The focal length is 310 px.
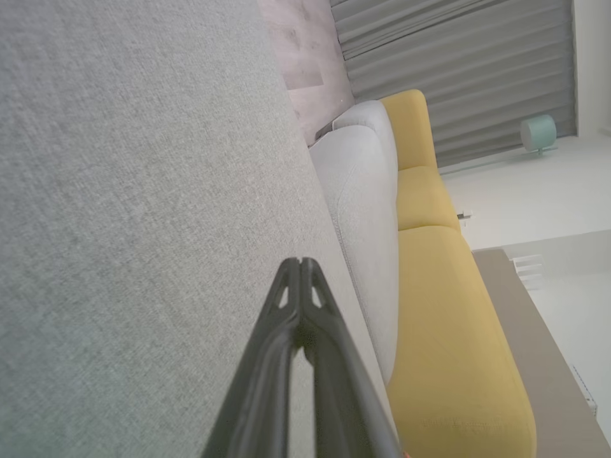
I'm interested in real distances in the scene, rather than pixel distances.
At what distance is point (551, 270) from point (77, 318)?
229.0 centimetres

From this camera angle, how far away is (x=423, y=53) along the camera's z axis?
3.163 meters

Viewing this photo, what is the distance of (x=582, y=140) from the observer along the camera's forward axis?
2994 mm

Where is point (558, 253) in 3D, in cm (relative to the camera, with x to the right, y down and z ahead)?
(144.6, 14.0, 176.4)

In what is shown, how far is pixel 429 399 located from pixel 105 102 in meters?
0.924

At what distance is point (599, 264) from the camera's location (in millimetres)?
1739

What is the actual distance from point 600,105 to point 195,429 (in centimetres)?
421.7

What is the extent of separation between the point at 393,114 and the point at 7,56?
2842 millimetres

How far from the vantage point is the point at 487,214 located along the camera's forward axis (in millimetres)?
2251

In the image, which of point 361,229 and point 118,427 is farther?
point 361,229

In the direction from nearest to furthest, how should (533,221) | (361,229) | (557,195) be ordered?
(361,229) < (533,221) < (557,195)

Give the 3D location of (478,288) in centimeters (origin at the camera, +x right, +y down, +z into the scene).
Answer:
(65.3, 22.6, 117.2)

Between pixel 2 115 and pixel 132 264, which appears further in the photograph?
pixel 132 264

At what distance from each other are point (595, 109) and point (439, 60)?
156.0cm

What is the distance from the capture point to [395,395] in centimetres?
82.6

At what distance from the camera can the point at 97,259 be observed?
12.5cm

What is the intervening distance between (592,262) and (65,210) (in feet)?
7.813

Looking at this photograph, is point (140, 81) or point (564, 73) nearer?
point (140, 81)

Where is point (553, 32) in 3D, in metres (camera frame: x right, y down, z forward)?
(2.262, -1.802, 2.833)

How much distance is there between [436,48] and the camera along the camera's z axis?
3.121 meters

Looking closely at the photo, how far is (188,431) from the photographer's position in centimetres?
14.7

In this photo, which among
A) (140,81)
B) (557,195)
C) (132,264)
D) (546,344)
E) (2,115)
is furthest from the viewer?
(557,195)

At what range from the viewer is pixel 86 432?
0.109 m
